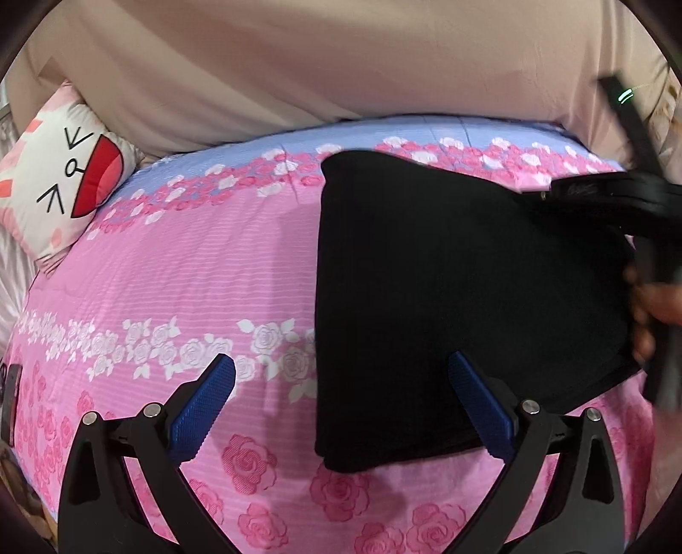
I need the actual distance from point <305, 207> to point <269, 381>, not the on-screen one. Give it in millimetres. 183 mm
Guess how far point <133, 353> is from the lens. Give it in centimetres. 17.5 cm
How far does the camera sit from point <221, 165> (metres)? 0.378 m
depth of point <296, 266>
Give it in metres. 0.220 m
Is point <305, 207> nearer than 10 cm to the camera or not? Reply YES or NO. NO
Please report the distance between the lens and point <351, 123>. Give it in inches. 16.3 in
